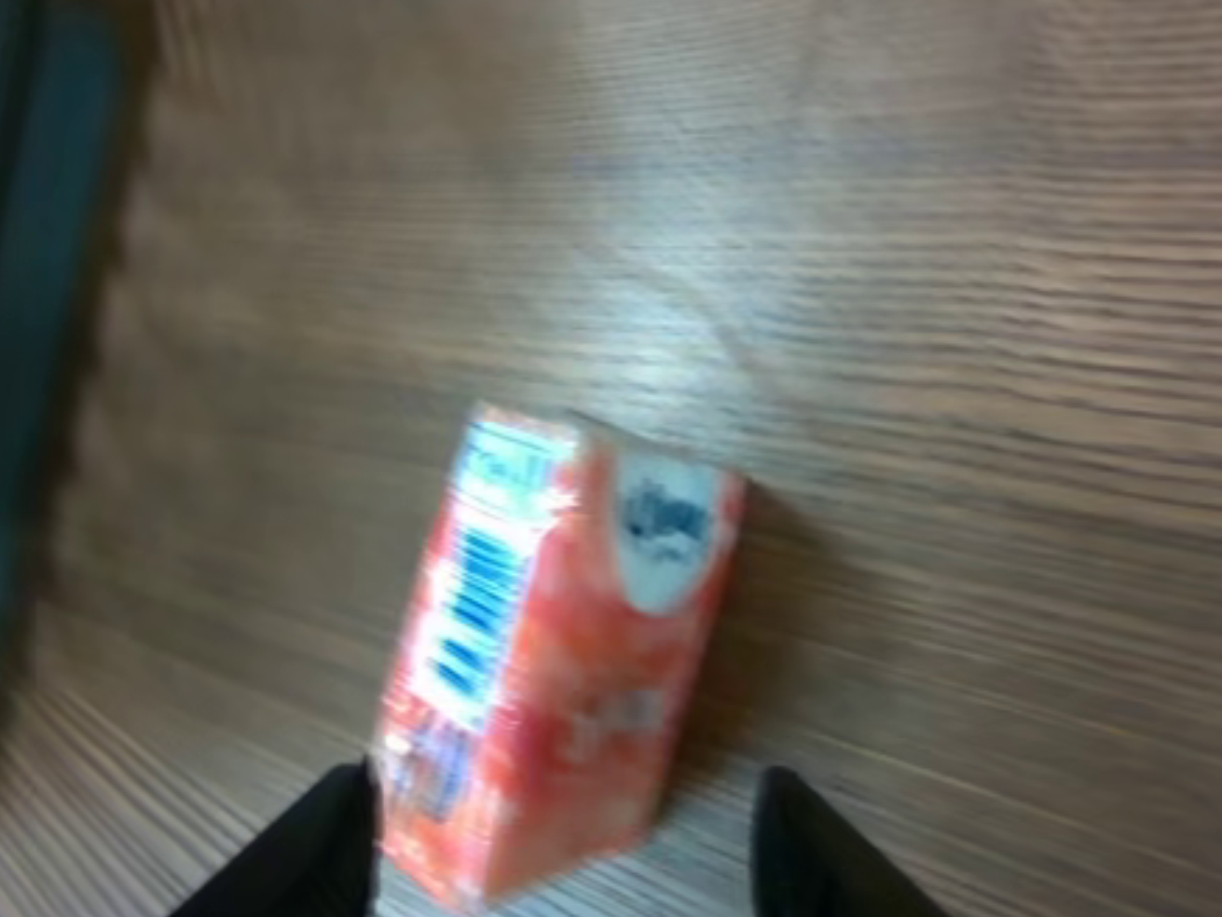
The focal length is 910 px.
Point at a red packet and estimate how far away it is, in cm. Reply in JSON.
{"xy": [583, 538], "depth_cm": 13.1}
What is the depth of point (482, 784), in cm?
13.5
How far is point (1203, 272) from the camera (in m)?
0.133
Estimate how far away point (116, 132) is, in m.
0.325
